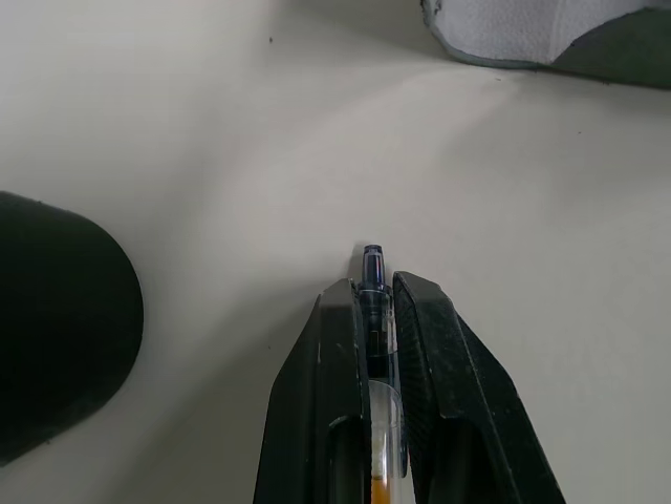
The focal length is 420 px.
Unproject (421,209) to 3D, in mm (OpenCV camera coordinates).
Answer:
(23, -12, 110)

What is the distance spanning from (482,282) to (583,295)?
0.025m

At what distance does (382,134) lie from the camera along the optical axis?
0.370 ft

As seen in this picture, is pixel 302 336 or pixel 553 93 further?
pixel 553 93

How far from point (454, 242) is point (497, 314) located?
0.021 m

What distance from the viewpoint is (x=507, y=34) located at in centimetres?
10.7

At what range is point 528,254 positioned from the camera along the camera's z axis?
0.106 metres

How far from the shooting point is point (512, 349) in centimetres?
10.4

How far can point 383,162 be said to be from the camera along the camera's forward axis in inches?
4.41

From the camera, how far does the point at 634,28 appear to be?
0.084 metres

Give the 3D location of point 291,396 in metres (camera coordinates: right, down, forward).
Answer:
(-0.007, 0.022, 0.064)

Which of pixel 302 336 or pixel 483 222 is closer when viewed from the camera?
pixel 302 336

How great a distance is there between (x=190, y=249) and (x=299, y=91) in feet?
0.175

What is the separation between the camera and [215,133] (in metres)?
0.116

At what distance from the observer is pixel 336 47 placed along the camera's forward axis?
0.114 meters

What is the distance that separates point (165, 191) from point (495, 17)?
10.0cm

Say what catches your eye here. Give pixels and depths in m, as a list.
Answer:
- marker [373,314]: 0.095 m
